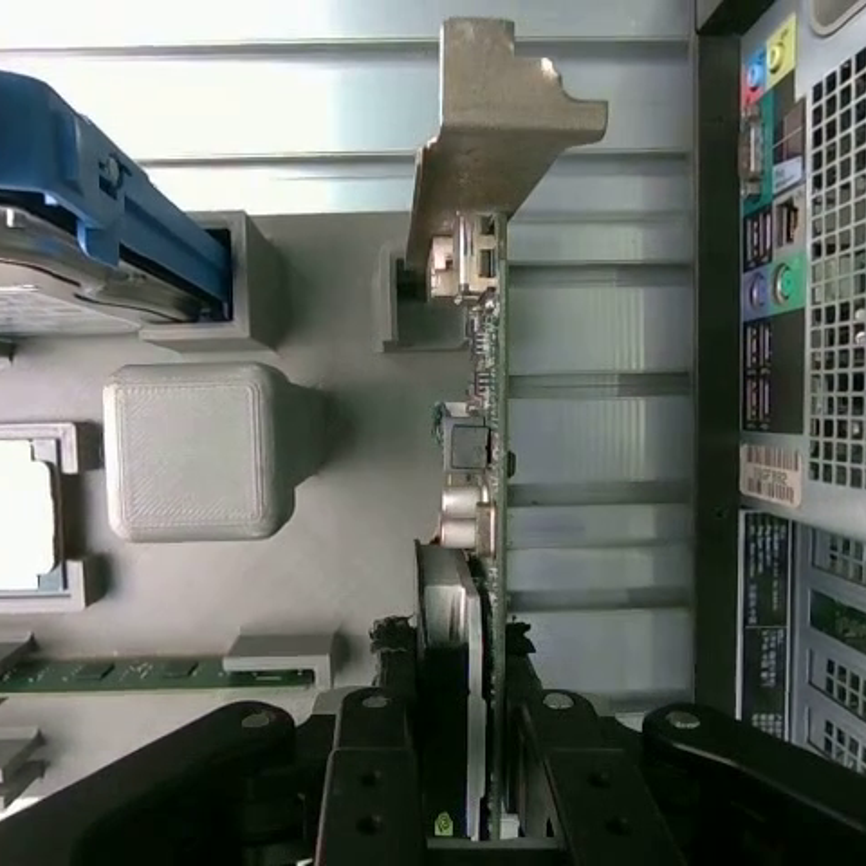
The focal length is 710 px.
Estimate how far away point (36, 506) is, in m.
0.237
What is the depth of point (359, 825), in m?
0.077
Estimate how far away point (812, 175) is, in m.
0.198
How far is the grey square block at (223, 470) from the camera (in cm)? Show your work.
Actual size ≈ 2.9 cm
Edge pixels: (223, 361), (223, 540)
Apparent size = 540 - 361 = 179 px
Distance from the camera = focal length * actual size / apparent size = 710 * 2.9 / 179 = 11.5 cm
